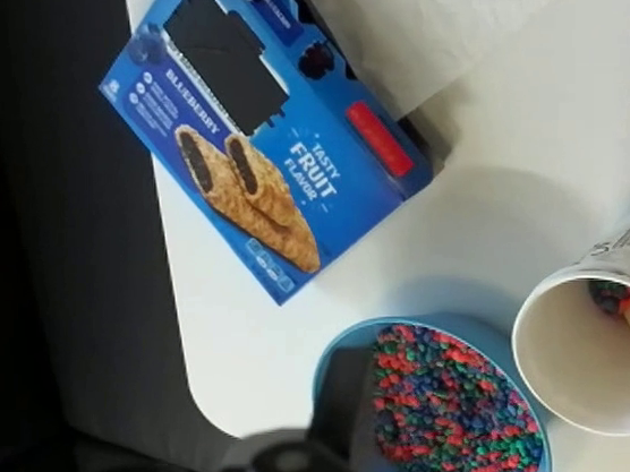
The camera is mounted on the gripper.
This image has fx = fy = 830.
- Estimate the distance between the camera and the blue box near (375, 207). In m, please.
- The blue box near (375, 207) sits about 0.522 m away.
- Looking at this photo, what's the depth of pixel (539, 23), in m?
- Maybe 0.461 m.
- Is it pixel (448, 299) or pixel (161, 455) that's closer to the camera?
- Pixel (448, 299) is nearer the lens.
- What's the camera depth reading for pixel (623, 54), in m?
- The depth is 0.441 m.
